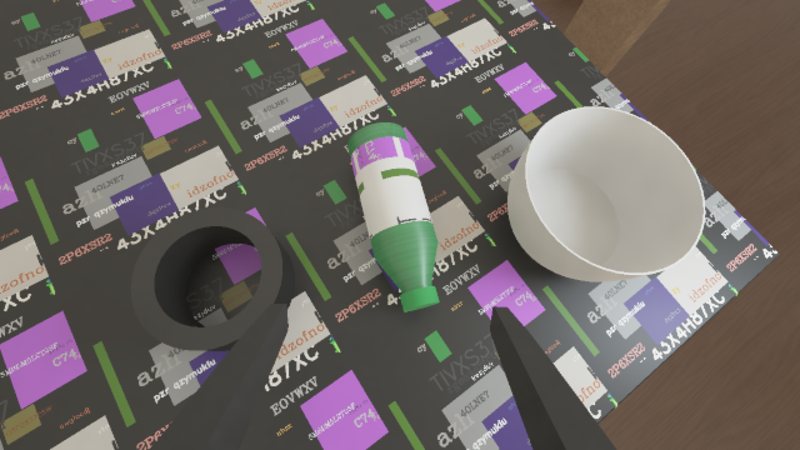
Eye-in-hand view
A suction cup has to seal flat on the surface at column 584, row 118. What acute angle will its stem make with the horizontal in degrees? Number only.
1
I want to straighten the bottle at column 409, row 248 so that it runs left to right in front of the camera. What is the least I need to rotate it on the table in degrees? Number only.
76
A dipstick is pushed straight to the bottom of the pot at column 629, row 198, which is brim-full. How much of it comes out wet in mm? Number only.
77
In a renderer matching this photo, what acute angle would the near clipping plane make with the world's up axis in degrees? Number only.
70
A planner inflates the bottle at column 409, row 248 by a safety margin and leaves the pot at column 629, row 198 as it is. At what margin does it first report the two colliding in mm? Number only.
68
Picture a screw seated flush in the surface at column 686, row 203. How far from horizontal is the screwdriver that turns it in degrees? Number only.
1
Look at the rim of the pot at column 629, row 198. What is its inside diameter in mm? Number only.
141
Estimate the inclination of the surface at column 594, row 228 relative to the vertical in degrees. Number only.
90
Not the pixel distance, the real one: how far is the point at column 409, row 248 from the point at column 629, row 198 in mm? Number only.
229
